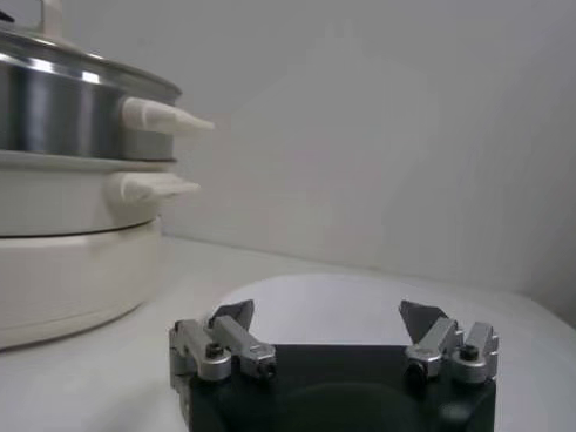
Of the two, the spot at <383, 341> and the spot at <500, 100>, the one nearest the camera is the spot at <383, 341>.
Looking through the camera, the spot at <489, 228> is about 60.8 centimeters away.
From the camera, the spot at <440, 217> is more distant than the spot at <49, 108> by 35.1 centimeters.
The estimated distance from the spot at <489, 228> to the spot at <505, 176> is 8.6 centimeters.
